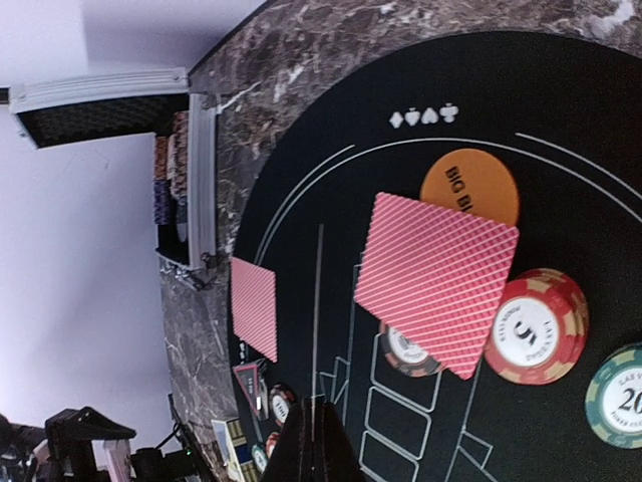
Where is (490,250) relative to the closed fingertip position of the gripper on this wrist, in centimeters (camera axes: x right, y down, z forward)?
(6.8, -4.8, 2.6)

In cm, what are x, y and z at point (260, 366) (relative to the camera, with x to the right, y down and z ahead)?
(-4.8, 11.6, 30.4)

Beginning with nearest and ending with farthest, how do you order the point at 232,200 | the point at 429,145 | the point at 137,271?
the point at 429,145 → the point at 232,200 → the point at 137,271

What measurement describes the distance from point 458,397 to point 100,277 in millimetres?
740

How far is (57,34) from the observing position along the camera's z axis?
1.048ft

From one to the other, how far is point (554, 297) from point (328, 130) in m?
0.166

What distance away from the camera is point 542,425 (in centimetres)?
10.9

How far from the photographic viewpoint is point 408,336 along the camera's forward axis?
0.509 ft

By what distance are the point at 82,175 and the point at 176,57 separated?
35.1cm

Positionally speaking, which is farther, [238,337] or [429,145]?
[238,337]

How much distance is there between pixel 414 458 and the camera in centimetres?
16.6

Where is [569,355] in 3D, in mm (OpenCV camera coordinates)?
(88, 39, 90)

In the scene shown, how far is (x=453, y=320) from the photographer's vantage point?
0.133 m

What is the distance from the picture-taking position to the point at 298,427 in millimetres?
77

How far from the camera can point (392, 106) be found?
0.171 meters

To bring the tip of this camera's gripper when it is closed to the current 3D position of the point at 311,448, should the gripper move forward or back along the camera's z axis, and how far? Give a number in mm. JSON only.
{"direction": "back", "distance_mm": 21}

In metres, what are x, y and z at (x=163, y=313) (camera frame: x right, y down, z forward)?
(-0.350, 0.170, 0.747)

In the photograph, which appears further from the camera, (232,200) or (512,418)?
(232,200)

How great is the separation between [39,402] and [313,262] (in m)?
0.823

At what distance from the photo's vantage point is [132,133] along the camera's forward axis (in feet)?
1.704

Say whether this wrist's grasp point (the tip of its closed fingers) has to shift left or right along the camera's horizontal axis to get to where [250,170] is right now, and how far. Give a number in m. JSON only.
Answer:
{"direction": "left", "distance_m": 0.057}

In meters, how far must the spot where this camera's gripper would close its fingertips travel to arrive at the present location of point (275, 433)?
0.242

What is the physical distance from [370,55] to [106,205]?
0.666m

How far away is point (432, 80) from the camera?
0.149m

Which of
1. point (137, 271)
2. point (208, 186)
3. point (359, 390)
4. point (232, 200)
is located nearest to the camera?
point (359, 390)

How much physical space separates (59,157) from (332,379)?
2.306 feet

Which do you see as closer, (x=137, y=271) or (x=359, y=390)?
(x=359, y=390)
